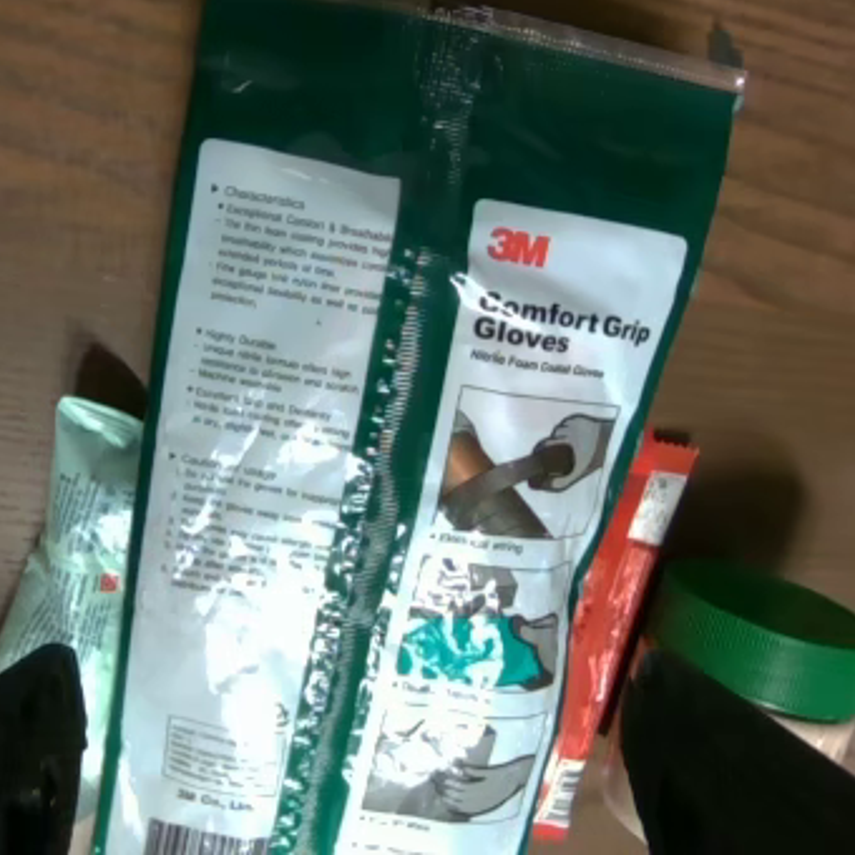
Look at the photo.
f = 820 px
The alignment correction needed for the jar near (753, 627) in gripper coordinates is 12.0 centimeters to the right and 9.2 centimeters down.
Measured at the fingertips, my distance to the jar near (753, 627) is 19.0 centimeters.
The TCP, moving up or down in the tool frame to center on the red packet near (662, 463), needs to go 6.6 centimeters down.
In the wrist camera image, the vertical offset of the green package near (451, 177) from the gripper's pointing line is 3.3 centimeters up.
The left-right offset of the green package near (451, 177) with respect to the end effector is 2.6 centimeters to the right.
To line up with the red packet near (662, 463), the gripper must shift right.
